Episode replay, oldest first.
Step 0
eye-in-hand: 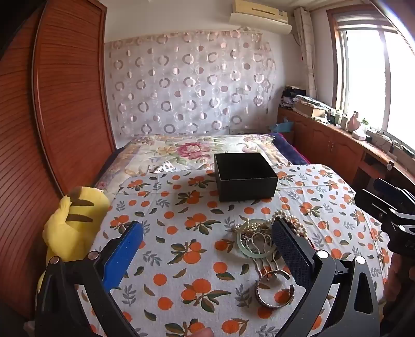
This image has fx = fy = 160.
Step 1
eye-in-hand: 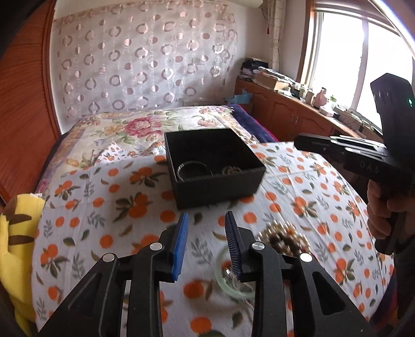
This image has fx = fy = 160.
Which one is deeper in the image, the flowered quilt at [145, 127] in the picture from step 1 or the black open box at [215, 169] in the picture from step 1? The flowered quilt
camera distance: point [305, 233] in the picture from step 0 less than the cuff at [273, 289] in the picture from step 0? No
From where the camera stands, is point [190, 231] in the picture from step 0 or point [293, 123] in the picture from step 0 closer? Point [190, 231] in the picture from step 0
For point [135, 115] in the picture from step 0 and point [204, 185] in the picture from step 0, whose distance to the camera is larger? Point [135, 115] in the picture from step 0
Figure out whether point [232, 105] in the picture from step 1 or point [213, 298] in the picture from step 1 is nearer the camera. Point [213, 298] in the picture from step 1
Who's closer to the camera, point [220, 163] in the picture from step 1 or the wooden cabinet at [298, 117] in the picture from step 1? Point [220, 163] in the picture from step 1
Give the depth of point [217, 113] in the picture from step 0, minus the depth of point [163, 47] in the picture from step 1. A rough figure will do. 72cm
